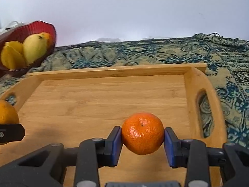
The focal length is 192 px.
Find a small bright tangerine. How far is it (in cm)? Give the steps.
Pixel: (143, 133)
Edge pixels: (143, 112), (143, 155)
Size in the image = 155 − 112 = 43 px
Real size ≈ 3.2 cm
Distance = focal length × real size / size in the image = 192 × 3.2 / 43 = 14.3 cm
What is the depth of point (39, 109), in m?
0.295
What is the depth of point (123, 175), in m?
0.188
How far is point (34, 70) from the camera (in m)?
0.430
